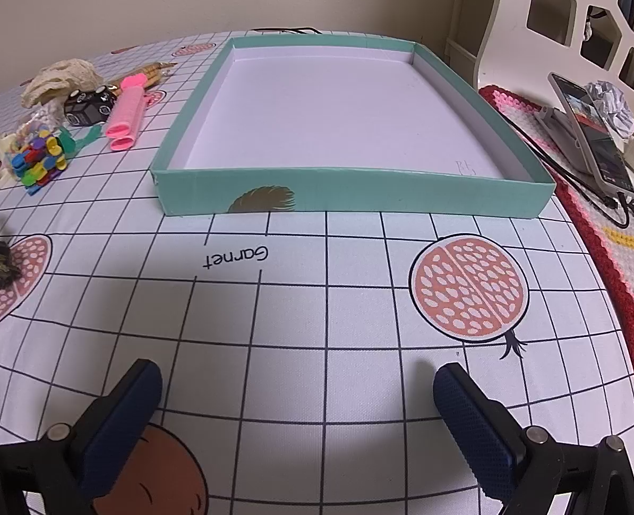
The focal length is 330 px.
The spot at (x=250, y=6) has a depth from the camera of 0.483 m.
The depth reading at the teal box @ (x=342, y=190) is 0.157 m.
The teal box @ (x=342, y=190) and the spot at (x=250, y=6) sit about 0.574 m from each other.
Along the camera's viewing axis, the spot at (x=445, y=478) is 0.089 m out.
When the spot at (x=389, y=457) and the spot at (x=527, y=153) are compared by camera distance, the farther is the spot at (x=527, y=153).
